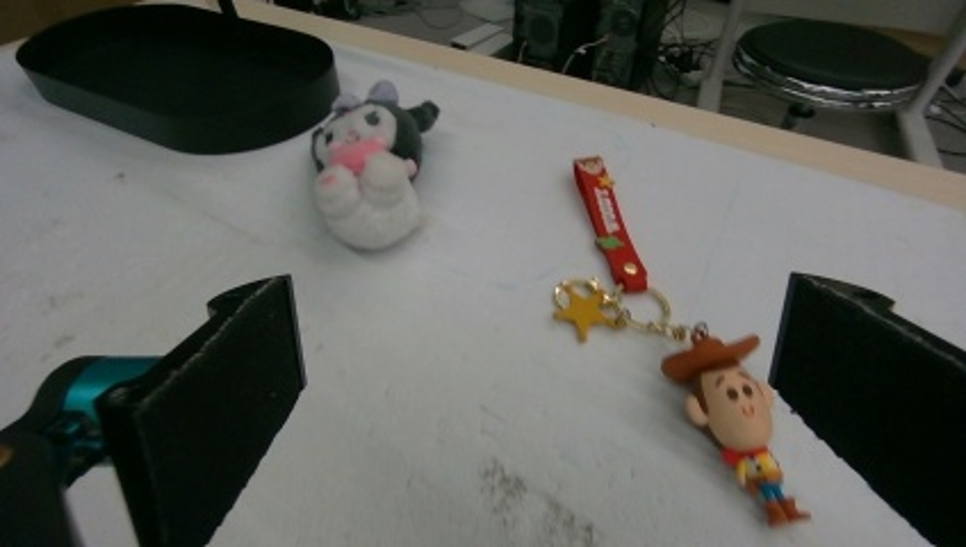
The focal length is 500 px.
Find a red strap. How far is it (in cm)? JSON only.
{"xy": [611, 224], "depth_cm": 28.4}
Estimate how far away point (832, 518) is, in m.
0.178
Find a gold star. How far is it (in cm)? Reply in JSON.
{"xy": [584, 308], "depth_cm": 24.4}
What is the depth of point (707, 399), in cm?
19.4
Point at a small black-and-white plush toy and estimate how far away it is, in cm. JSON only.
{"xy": [365, 172], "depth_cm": 24.5}
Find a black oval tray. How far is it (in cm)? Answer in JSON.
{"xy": [172, 121], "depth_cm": 33.8}
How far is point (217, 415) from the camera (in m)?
0.066
